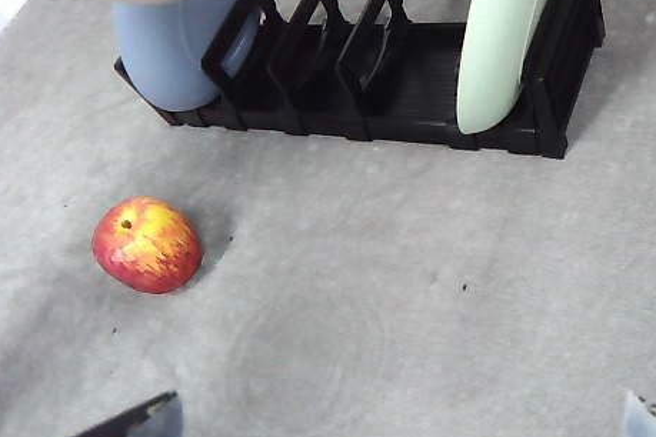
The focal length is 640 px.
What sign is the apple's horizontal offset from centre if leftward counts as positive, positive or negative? positive
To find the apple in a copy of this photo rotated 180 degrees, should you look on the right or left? right
